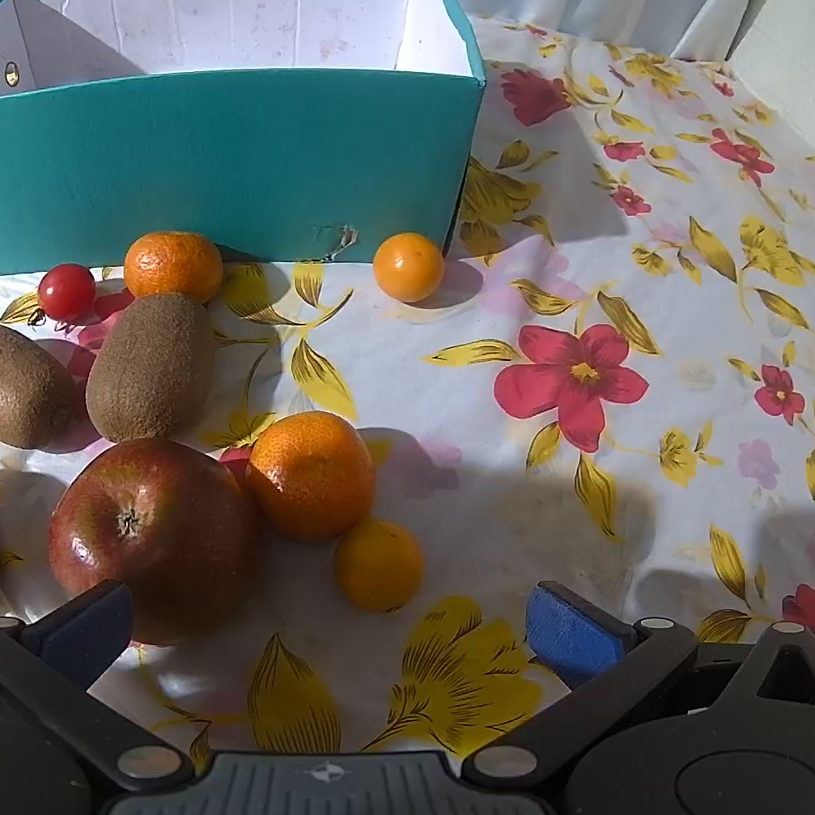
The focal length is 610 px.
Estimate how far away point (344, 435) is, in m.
0.208
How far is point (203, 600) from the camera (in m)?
0.172
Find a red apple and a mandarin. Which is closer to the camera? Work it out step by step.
Red apple: pixel (159, 517), depth ≈ 16.8 cm
Mandarin: pixel (308, 473), depth ≈ 20.1 cm
Comparison: 16.8 < 20.1
Answer: red apple
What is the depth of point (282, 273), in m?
0.286
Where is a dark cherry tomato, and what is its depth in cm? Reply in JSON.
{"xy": [65, 295], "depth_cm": 25.5}
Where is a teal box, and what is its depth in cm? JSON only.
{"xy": [277, 101], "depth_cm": 20.7}
